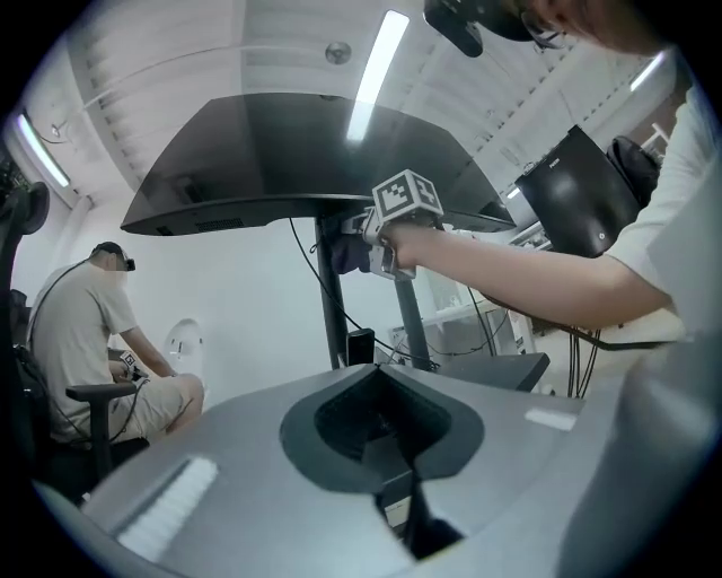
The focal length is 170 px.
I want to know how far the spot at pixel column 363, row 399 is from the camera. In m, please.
0.087 metres
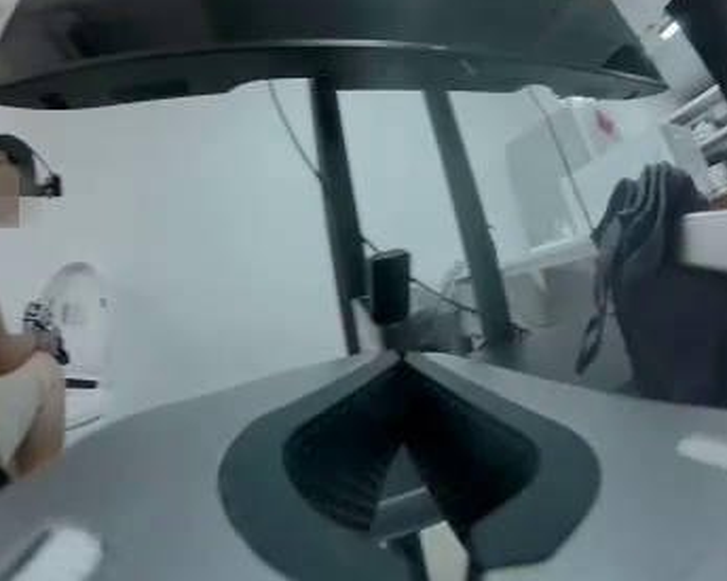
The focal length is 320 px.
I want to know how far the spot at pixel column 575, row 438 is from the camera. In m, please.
0.061 metres
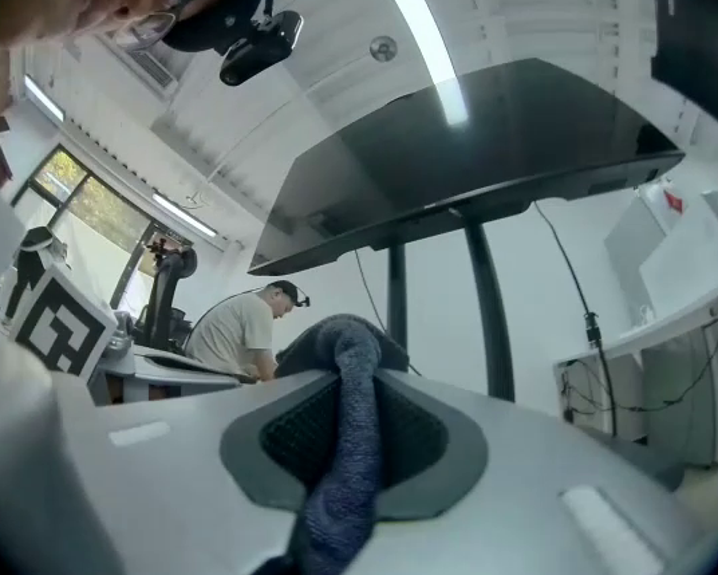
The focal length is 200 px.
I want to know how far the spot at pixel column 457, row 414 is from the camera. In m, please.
0.062 metres
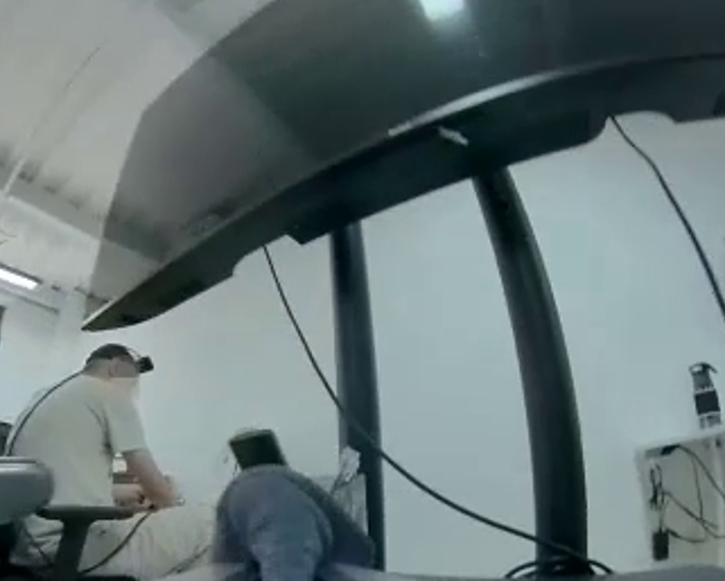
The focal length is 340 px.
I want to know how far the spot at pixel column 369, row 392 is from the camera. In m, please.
0.376 metres
